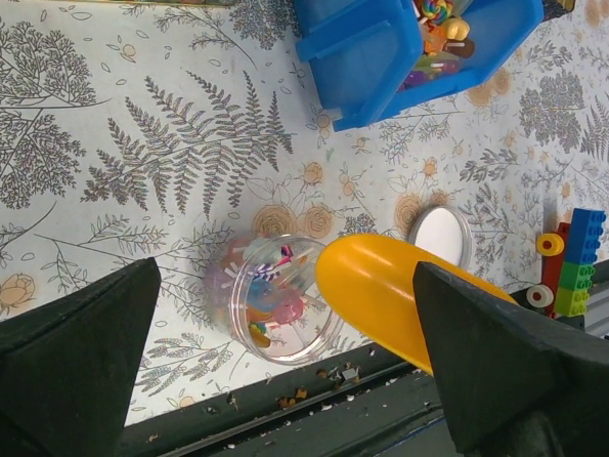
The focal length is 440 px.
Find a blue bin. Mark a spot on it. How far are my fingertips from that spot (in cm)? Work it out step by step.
Where the fingertips would meet: pixel (282, 271), depth ≈ 14.9 cm
Blue bin: pixel (360, 44), depth ≈ 29.0 cm
Forward = object depth - fingertip depth = 29.0 - 14.9 = 14.1 cm
Right of the fingertips ≈ 5.0 cm
Down from the fingertips ≈ -13.2 cm
Total distance = √(forward² + right² + down²) = √(14.1² + 5.0² + (-13.2)²) = 20.0 cm
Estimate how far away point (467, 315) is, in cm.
10.4
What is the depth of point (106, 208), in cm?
27.6
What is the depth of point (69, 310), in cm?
9.7
